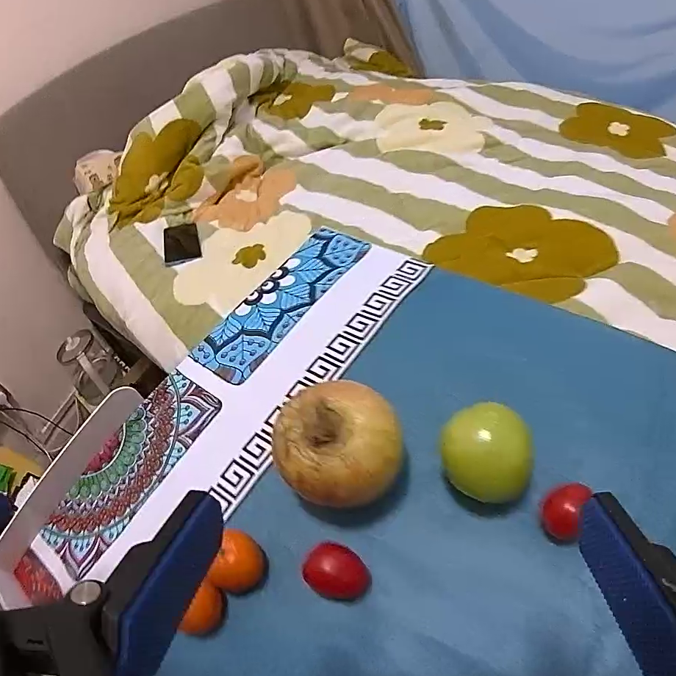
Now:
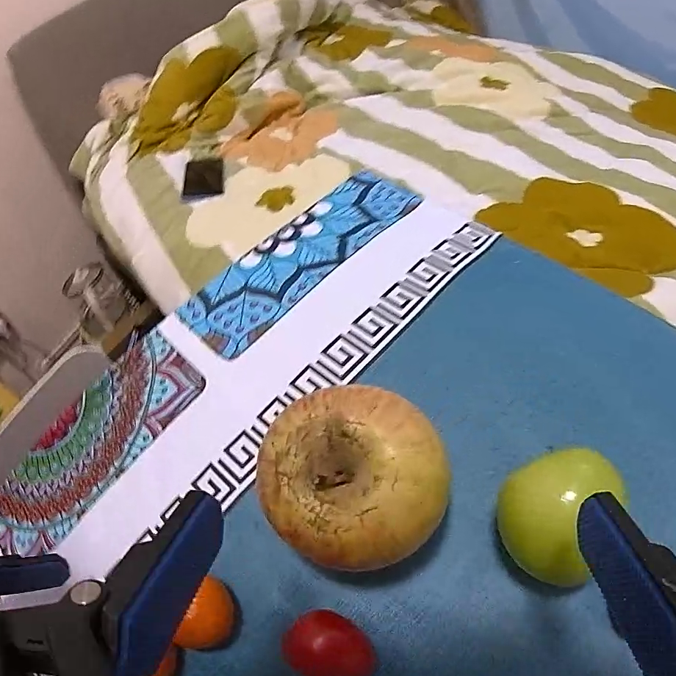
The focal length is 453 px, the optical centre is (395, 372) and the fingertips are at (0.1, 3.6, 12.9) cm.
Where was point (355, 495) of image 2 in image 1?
[339, 447]
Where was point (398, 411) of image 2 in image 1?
[361, 391]
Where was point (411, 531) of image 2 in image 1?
[380, 466]
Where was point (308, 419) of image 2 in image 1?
[303, 403]
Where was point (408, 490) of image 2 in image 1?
[373, 439]
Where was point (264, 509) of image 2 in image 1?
[279, 470]
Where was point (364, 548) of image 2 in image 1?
[349, 483]
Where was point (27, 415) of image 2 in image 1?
[76, 447]
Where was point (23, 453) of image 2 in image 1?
[76, 477]
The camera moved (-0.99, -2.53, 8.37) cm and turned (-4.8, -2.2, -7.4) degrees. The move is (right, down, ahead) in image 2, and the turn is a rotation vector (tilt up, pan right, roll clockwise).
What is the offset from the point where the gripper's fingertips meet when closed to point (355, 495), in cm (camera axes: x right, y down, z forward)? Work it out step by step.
In image 1: (339, 447)
Lens distortion: small
Without the rotation = (339, 447) rotated by (4.8, 2.2, 7.4) degrees = (350, 402)
Disparity in y = 402 - 495 = -93 px
Pixels from centre = 402 - 372 = 30 px
Depth = (focal length * move down - pixels from centre * move ahead) / disparity = (453 * (-2.53) - 30 * 8.37) / (-93) = (-1146.09 - 251.1) / (-93) = -1397.19 / (-93) = 15.0 cm
Right of the camera = (x - centre x) * depth / focal length = (355 - 395) * 15.0 / 453 = -1.3 cm
Down from the camera = (y - centre y) * depth / focal length = (495 - 372) * 15.0 / 453 = 4.1 cm
Offset = (right, down, depth) - fingertips = (-1.3, 4.1, 15.0) - (0.1, 3.6, 12.9) = (-1.4, 0.5, 2.1) cm
Would the fingertips close on that exact spot? no
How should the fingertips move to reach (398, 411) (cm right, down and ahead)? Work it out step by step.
In image 1: (361, 391)
Lens distortion: small
Without the rotation = (361, 391) rotated by (4.8, 2.2, 7.4) degrees = (379, 350)
Disparity in y = 350 - 411 = -61 px
Pixels from centre = 350 - 372 = -22 px
Depth = (focal length * move down - pixels from centre * move ahead) / disparity = (453 * (-2.53) - (-22) * 8.37) / (-61) = (-1146.09 - (-184.14)) / (-61) = -961.95 / (-61) = 15.8 cm
Right of the camera = (x - centre x) * depth / focal length = (398 - 395) * 15.8 / 453 = 0.1 cm
Down from the camera = (y - centre y) * depth / focal length = (411 - 372) * 15.8 / 453 = 1.4 cm
Offset = (right, down, depth) - fingertips = (0.1, 1.4, 15.8) - (0.1, 3.6, 12.9) = (0.0, -2.2, 2.9) cm
Would the fingertips close on that exact spot? no
